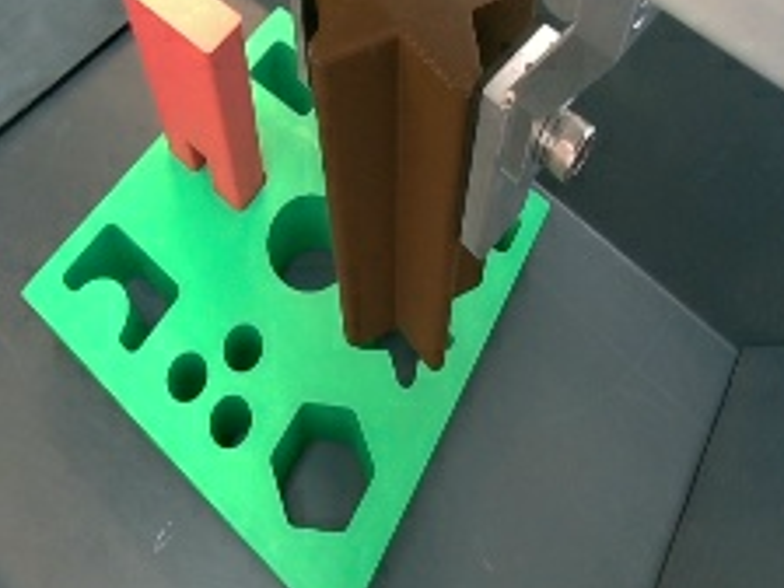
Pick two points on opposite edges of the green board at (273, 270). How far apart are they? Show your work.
Physical size ~ 22.6 cm
Edge pixels: (144, 154), (443, 423)
Size in pixels = sqrt((443 - 144)**2 + (423 - 154)**2) = 402 px
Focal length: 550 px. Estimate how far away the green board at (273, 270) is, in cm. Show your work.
Depth = focal length * physical size / size in pixels = 550 * 22.6 / 402 = 30.9 cm
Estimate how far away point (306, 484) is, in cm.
32.4
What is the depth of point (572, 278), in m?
0.391
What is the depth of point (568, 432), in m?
0.345
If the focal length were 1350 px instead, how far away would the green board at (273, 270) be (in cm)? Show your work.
Depth = focal length * physical size / size in pixels = 1350 * 22.6 / 402 = 75.9 cm
